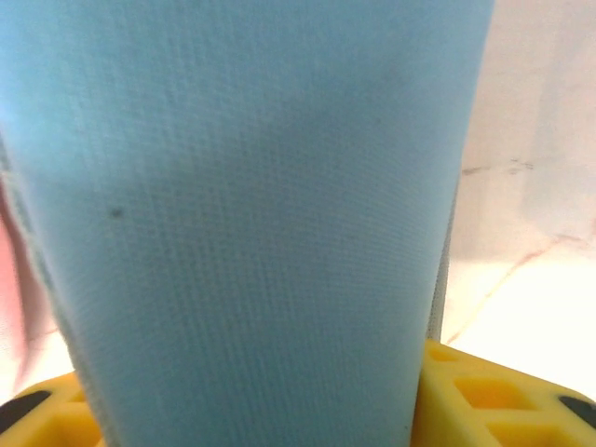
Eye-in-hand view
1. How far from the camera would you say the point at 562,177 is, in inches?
Approximately 4.1 inches.
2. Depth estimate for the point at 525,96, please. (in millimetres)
Approximately 99 millimetres.
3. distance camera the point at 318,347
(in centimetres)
Approximately 5.4 centimetres.
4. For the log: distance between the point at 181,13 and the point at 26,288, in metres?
Approximately 0.134 metres.
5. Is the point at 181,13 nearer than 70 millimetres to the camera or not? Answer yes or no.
Yes.
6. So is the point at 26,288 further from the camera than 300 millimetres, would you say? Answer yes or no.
No.
